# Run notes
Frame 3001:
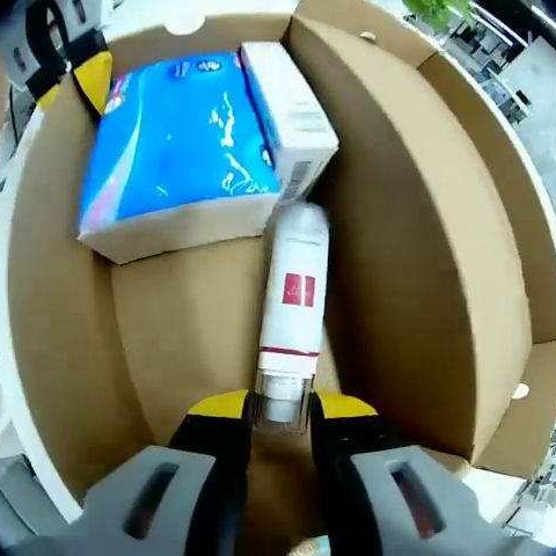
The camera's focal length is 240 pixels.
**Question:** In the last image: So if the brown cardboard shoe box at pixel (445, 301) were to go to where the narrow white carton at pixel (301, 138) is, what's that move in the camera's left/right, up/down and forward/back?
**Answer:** left by 0.052 metres; up by 0.072 metres; forward by 0.020 metres

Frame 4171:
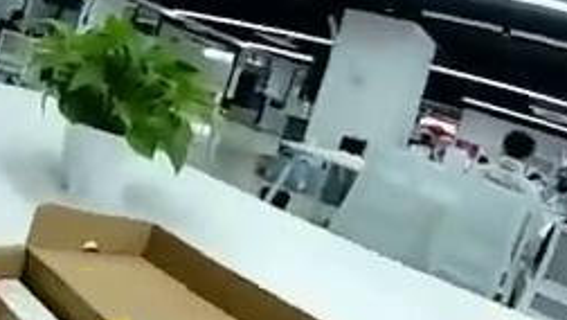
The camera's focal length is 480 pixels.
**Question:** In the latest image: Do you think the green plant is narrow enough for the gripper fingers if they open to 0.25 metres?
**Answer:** yes

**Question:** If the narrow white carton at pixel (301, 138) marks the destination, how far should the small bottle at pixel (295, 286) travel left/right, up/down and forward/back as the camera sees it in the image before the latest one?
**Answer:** right by 0.002 metres; up by 0.066 metres; back by 0.021 metres

